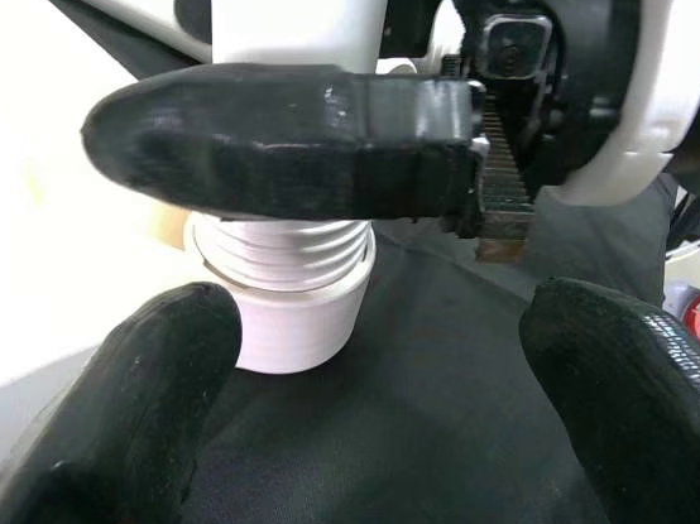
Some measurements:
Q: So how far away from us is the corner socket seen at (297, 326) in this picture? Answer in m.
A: About 0.151 metres.
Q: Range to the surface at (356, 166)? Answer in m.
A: About 0.073 metres.
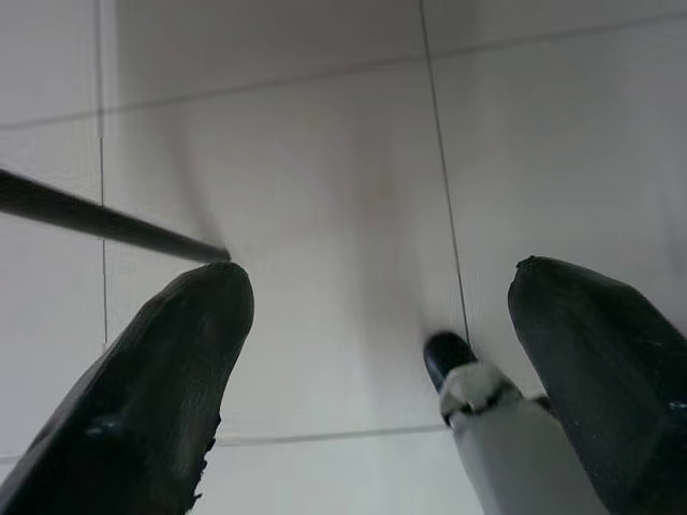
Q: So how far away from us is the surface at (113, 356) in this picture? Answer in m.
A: About 0.064 metres.
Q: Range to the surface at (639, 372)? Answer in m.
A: About 0.061 metres.
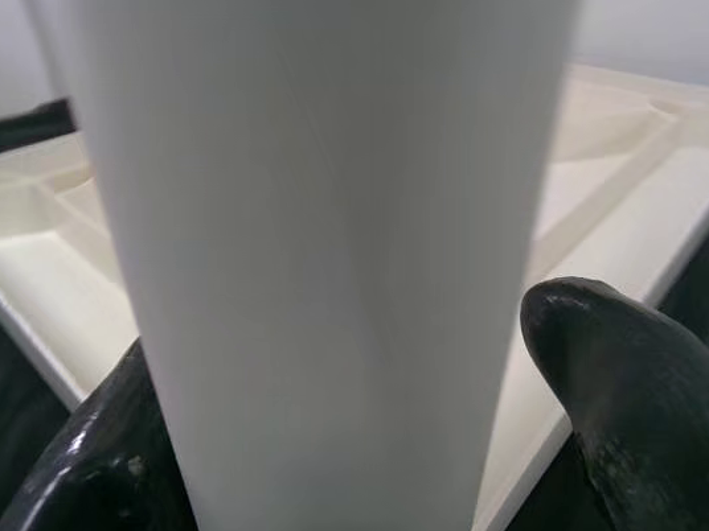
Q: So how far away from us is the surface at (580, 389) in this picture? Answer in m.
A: About 0.077 metres.
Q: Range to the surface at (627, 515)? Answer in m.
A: About 0.066 metres.
